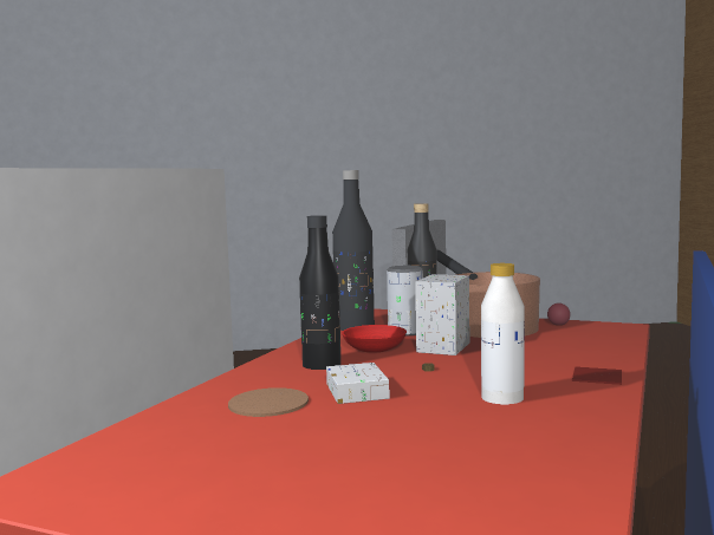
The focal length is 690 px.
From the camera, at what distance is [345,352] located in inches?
44.85

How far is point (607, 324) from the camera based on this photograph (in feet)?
4.218

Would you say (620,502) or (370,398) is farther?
(370,398)

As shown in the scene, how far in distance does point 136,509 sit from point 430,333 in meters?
0.592

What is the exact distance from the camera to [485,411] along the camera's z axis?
0.835 m

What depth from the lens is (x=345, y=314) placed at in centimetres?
129.3

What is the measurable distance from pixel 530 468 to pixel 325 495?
0.203 m

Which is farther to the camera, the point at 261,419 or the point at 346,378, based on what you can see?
the point at 346,378

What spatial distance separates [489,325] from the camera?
854 mm

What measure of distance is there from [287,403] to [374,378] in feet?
0.378

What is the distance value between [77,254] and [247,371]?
427mm

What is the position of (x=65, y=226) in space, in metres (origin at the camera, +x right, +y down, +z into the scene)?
(-0.507, -0.072, 1.218)

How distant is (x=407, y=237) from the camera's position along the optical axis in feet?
9.300

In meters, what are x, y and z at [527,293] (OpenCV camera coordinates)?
(0.303, 0.046, 1.204)

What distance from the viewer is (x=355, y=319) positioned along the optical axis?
129.1 centimetres

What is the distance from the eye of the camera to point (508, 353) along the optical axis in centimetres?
85.0
